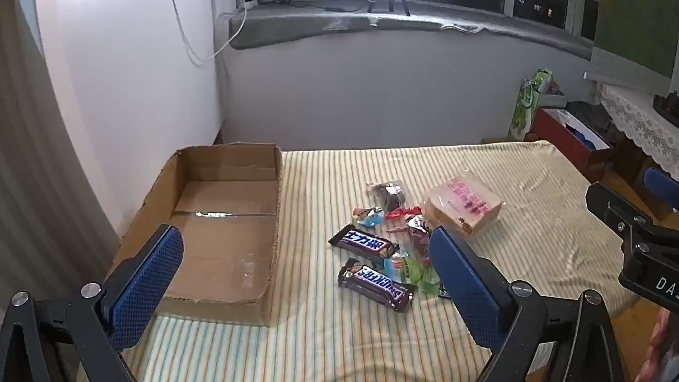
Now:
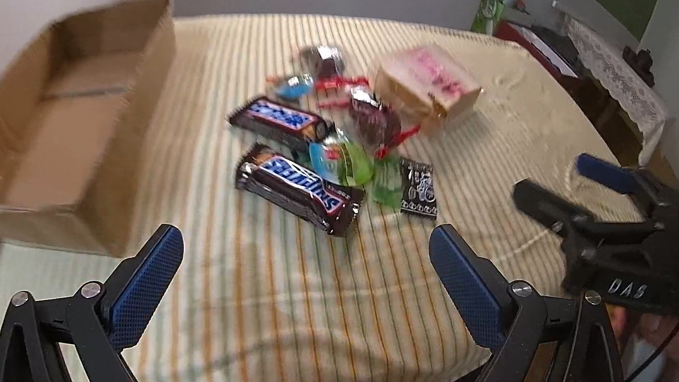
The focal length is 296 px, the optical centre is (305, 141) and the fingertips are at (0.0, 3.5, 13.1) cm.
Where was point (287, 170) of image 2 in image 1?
[371, 276]
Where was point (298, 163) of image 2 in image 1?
[376, 271]
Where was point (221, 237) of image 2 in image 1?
[331, 314]
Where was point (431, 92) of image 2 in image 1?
[462, 217]
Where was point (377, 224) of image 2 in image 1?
[423, 304]
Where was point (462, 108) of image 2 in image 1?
[486, 222]
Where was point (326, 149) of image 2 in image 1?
[393, 261]
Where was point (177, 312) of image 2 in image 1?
[306, 356]
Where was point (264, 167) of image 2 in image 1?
[357, 274]
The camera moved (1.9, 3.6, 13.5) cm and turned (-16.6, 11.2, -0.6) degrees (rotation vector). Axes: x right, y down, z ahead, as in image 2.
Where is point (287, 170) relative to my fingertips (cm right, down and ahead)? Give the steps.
Match in image 1: (371, 276)
Lens distortion: too large to triangulate
Depth ~ 18.2 cm
Right of the camera = (x - centre x) * depth / focal length = (287 - 305) * 18.2 / 296 = -1.1 cm
Down from the camera = (y - centre y) * depth / focal length = (170 - 141) * 18.2 / 296 = 1.8 cm
From the fingertips = (right, down, depth) - fingertips = (-1.1, 1.8, 18.2) - (0.0, 3.5, 13.1) = (-1.1, -1.7, 5.1) cm
Is that point where the fingertips would close? no
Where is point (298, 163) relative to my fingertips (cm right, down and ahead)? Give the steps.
Match in image 1: (376, 271)
Lens distortion: too large to triangulate
Depth ~ 18.7 cm
Right of the camera = (x - centre x) * depth / focal length = (298 - 305) * 18.7 / 296 = -0.4 cm
Down from the camera = (y - centre y) * depth / focal length = (163 - 141) * 18.7 / 296 = 1.4 cm
From the fingertips = (right, down, depth) - fingertips = (-0.4, 1.4, 18.7) - (0.0, 3.5, 13.1) = (-0.4, -2.1, 5.6) cm
Is that point where the fingertips would close? no
